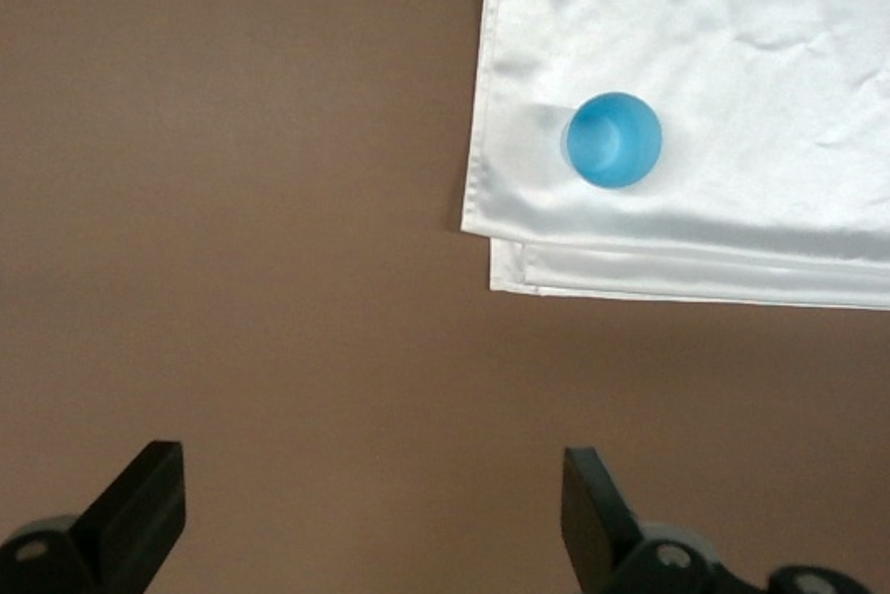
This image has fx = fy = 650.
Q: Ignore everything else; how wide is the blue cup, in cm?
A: 7.8 cm
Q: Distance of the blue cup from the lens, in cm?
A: 52.4 cm
